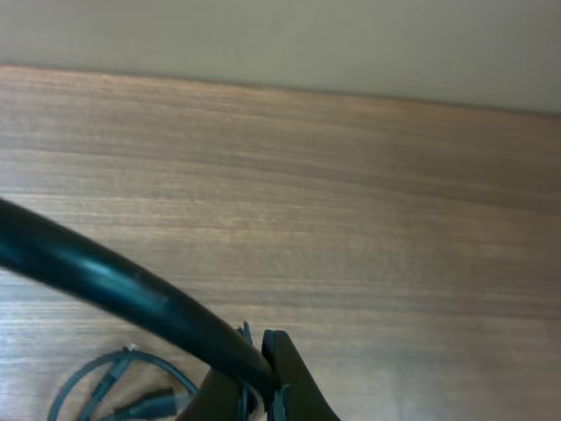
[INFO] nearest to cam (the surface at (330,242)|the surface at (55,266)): the surface at (55,266)
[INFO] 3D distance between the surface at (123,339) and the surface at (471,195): 37 cm
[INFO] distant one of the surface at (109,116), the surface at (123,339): the surface at (109,116)
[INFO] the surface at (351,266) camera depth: 35 cm
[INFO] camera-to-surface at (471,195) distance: 42 cm
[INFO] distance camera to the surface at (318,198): 37 cm
